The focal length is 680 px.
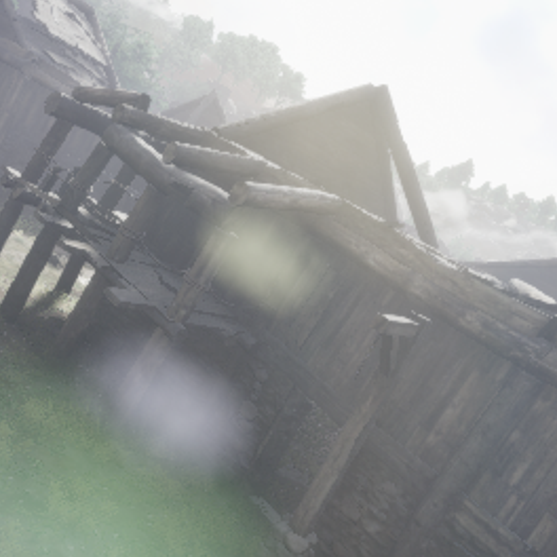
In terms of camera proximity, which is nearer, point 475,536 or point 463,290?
point 475,536

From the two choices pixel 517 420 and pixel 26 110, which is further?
pixel 26 110

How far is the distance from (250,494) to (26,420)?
437 cm

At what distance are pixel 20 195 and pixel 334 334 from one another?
8160 millimetres

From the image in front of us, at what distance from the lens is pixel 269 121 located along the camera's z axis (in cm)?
1704

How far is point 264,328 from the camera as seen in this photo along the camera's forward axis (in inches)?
524

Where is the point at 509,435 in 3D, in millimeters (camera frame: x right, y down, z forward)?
(3364, 2355, 10149)

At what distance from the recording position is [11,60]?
25.3 meters

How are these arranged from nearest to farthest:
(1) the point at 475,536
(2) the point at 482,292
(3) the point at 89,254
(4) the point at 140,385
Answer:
(1) the point at 475,536, (2) the point at 482,292, (4) the point at 140,385, (3) the point at 89,254

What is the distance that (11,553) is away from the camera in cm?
780

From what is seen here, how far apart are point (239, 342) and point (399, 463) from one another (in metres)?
3.93

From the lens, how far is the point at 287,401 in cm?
1247

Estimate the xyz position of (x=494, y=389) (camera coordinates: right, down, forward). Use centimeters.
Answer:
(324, 172, 1049)

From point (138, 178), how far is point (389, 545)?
23768 mm

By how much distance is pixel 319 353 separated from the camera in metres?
12.4

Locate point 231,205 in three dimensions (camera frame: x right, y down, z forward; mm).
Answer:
(-848, -1197, 11548)

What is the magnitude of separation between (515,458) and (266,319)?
5.27m

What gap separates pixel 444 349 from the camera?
11.1 meters

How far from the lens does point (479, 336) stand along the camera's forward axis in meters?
10.8

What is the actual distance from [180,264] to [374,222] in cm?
489

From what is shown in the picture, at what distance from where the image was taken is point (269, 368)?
13.0 meters

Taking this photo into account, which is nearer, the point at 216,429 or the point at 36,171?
the point at 216,429

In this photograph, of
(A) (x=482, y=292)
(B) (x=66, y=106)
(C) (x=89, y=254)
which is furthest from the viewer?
(B) (x=66, y=106)
